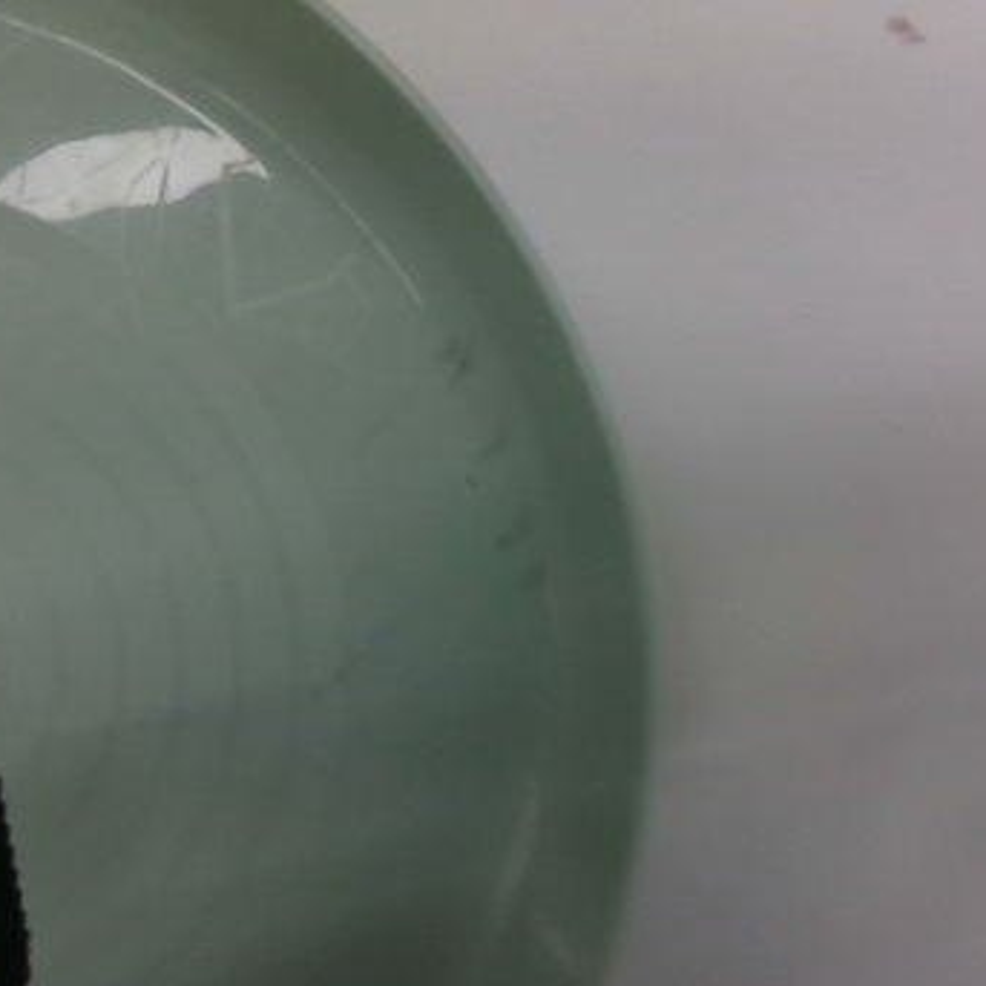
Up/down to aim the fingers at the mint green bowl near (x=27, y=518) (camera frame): up
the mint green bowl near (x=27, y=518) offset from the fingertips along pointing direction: 50 millimeters
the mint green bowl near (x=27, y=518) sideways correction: left by 66 millimeters
